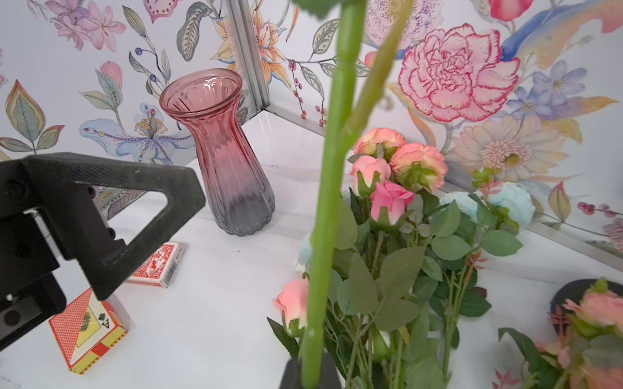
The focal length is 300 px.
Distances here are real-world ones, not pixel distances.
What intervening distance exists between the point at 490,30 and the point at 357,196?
0.794ft

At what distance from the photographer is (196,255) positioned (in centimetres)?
46.3

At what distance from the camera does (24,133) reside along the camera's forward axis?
0.459m

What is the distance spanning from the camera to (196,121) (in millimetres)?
337

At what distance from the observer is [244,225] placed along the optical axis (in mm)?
461

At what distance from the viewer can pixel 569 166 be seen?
1.281 feet

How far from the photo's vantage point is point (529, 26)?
0.345m

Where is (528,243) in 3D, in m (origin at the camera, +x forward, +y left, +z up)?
(0.413, -0.299, -0.064)

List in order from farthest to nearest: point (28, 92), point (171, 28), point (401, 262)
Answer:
point (171, 28) > point (28, 92) > point (401, 262)

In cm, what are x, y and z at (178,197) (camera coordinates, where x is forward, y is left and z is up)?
(11.7, 5.3, -0.1)

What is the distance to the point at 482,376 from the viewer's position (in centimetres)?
31.6

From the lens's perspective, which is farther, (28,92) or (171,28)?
(171,28)

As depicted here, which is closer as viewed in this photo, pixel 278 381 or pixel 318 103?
pixel 278 381

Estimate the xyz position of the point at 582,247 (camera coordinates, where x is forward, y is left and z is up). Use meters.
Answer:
(0.419, -0.377, -0.071)

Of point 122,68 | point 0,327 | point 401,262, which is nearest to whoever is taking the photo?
point 0,327

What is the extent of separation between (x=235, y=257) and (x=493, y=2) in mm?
451

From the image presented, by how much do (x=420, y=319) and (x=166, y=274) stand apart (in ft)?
1.154

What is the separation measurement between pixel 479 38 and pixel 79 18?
57.5 cm

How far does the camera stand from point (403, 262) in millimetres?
326

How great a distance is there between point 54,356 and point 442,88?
64.3 cm

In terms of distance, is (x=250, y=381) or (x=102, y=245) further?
(x=250, y=381)

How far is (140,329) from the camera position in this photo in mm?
390

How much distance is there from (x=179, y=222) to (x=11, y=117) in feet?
1.730
